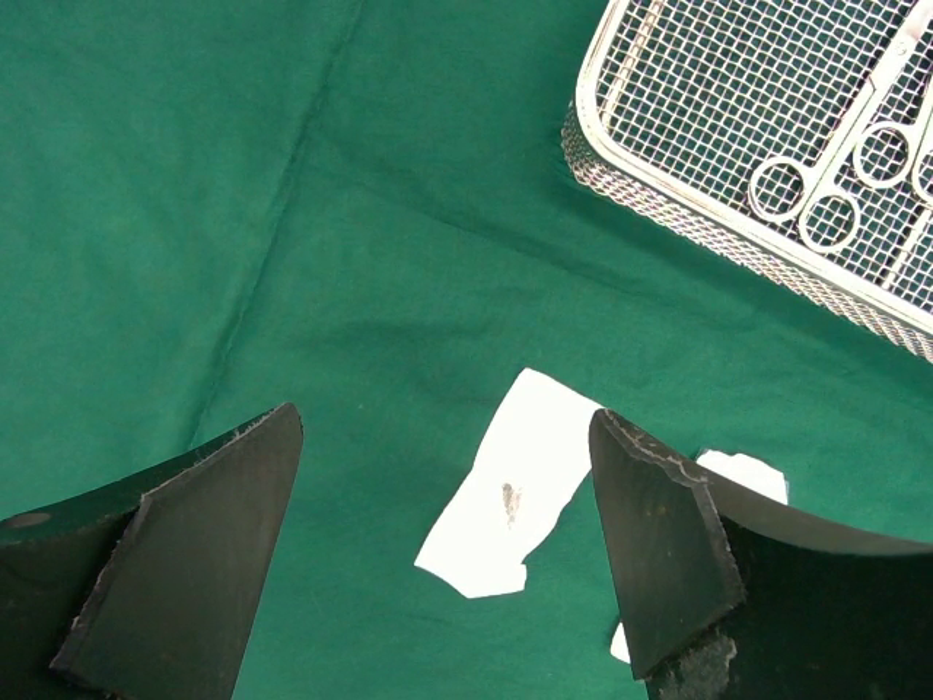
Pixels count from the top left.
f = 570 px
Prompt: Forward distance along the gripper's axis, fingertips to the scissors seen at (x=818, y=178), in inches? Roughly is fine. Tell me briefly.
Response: Roughly 5 inches ahead of the tips.

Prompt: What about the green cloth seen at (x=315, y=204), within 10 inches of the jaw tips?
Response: yes

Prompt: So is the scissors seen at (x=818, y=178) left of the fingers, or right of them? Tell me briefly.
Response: Right, judging by the image.

